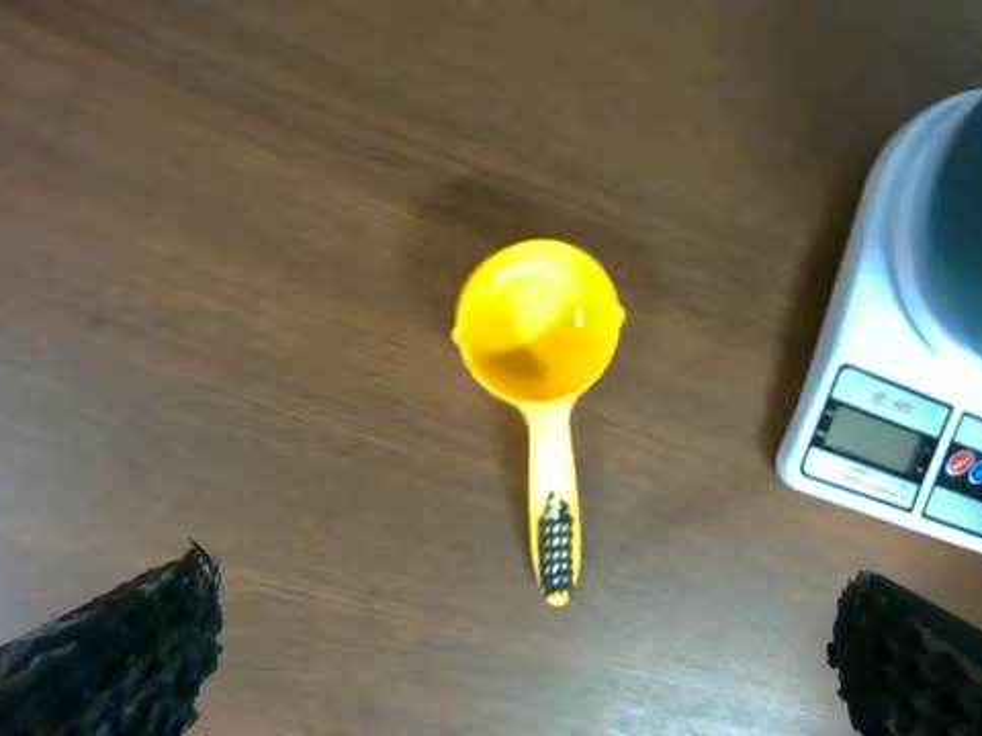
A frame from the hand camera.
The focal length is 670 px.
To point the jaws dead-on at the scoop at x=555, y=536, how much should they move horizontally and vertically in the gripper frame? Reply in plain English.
Shift 0.007 metres to the right and 0.116 metres down.

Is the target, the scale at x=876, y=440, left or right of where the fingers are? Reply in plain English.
Confirmed: right.

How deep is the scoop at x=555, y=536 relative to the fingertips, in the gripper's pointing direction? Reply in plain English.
Approx. 0.152 metres.

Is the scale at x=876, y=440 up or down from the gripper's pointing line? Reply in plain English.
For pointing at the scale at x=876, y=440, the required vertical shift in the gripper's own frame is down.

